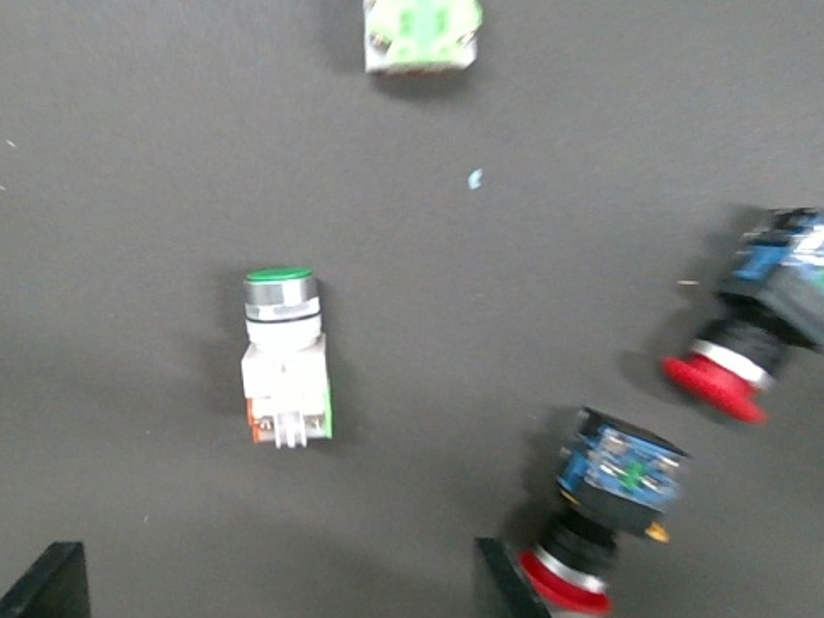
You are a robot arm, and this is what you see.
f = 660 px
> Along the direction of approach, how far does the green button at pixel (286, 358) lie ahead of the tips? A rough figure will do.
Around 0.08 meters
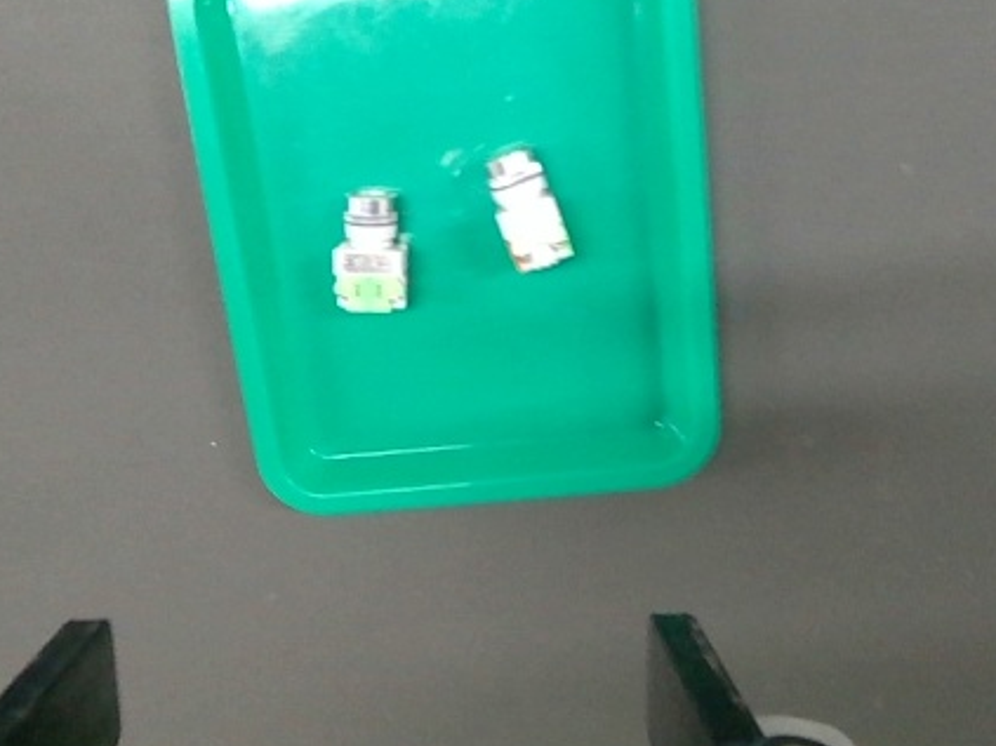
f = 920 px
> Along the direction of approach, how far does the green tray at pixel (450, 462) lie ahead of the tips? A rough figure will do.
Around 0.37 meters
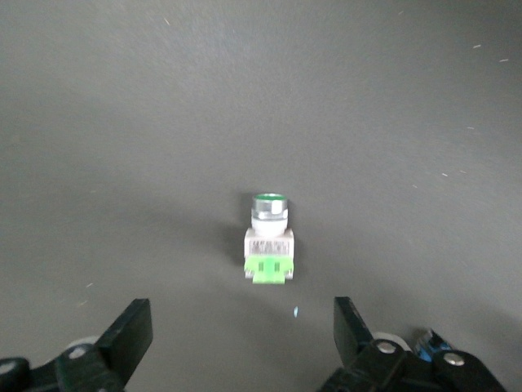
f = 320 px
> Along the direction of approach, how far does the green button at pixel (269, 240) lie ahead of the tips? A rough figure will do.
Around 0.07 meters
